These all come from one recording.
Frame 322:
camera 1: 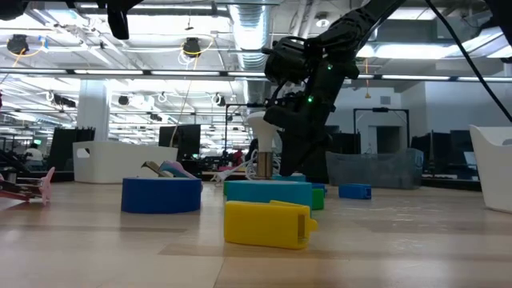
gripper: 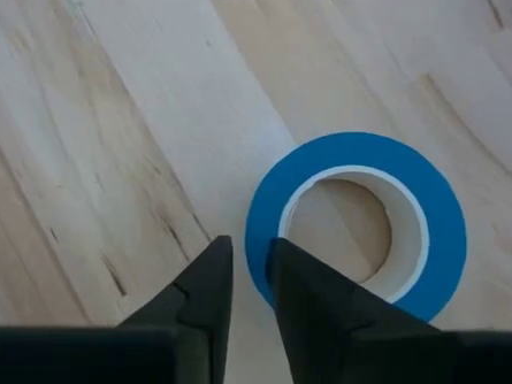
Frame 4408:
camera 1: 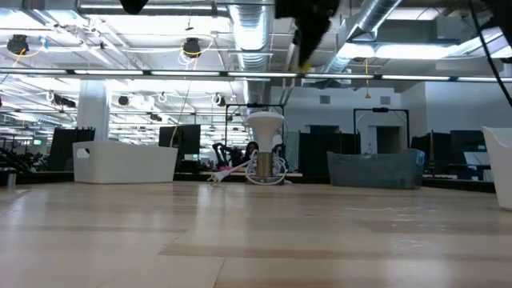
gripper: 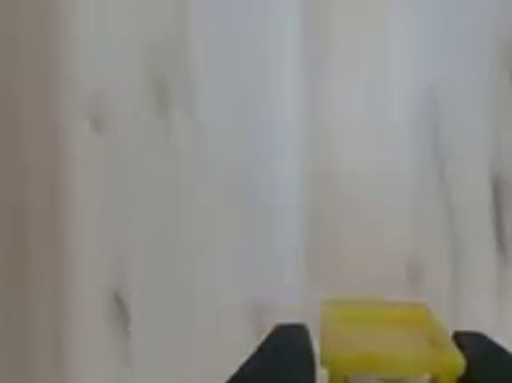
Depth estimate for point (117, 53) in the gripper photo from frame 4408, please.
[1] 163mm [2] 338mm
2
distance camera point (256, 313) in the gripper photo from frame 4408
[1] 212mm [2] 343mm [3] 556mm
2
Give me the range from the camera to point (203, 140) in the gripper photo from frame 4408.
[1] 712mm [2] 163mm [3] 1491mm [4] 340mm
4
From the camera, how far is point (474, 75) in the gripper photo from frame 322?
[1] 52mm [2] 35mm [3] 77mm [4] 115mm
4
